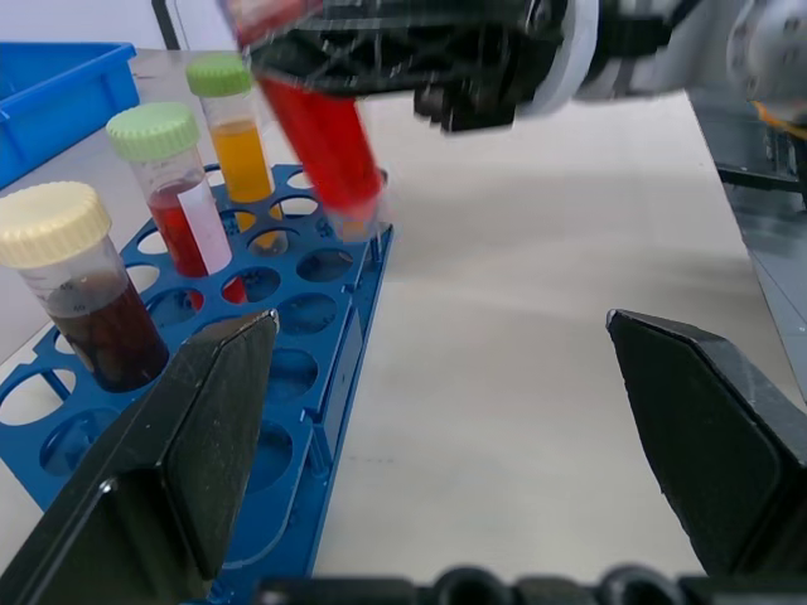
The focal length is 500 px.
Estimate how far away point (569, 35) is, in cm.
16.5
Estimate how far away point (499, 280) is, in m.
0.30
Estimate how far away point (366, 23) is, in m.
0.13
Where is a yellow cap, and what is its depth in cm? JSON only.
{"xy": [52, 221], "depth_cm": 14.6}
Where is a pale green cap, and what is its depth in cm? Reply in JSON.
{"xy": [153, 131], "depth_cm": 19.5}
